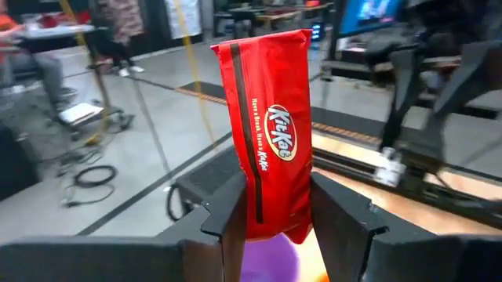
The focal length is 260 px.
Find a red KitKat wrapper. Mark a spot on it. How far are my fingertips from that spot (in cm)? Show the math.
Where the fingertips would meet: at (276, 187), depth ≈ 11.0 cm
Red KitKat wrapper: at (263, 66), depth ≈ 8.4 cm
Forward = object depth − fingertip depth = 8.4 − 11.0 = -2.6 cm
Right of the fingertips ≈ -0.7 cm
Down from the fingertips ≈ -4.4 cm
Straight-line distance = √(forward² + right² + down²) = √((-2.6)² + (-0.7)² + (-4.4)²) = 5.2 cm
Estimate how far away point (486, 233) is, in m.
0.551
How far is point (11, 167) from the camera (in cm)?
174.4
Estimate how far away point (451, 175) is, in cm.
71.3
